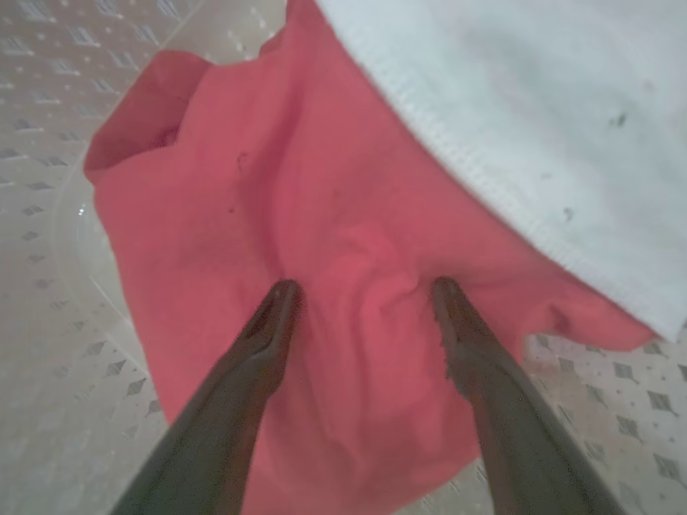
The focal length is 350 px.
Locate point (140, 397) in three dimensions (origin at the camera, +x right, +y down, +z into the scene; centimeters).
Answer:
(-9.8, 6.8, 17.8)

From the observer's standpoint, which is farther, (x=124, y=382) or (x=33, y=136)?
(x=124, y=382)

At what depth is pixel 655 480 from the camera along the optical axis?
0.300ft

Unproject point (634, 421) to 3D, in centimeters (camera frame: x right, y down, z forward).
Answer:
(9.6, 5.5, 10.6)

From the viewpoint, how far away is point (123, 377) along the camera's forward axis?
0.579 ft

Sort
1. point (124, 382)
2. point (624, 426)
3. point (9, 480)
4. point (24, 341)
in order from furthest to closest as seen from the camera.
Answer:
point (124, 382), point (24, 341), point (9, 480), point (624, 426)

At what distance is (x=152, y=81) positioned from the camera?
0.12 meters

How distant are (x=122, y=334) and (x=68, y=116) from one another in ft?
0.34

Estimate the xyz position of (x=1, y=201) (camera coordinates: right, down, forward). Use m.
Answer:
(-0.116, -0.019, 0.123)

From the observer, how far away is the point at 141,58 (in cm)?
11.7

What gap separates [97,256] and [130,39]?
94 millimetres

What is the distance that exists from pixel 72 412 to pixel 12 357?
3.3 centimetres

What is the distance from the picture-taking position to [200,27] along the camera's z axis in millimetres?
118

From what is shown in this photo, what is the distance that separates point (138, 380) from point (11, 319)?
0.06 m

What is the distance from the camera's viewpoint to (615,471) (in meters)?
0.10

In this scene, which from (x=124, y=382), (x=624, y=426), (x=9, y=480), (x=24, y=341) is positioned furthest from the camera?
(x=124, y=382)

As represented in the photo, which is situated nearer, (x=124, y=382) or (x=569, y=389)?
(x=569, y=389)

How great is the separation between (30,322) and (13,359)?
0.01 meters

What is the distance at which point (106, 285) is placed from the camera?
16.9 cm

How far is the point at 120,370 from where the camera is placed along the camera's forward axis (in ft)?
0.58

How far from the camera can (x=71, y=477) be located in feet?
0.47

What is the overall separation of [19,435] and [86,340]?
0.143 feet

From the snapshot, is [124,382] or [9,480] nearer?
[9,480]
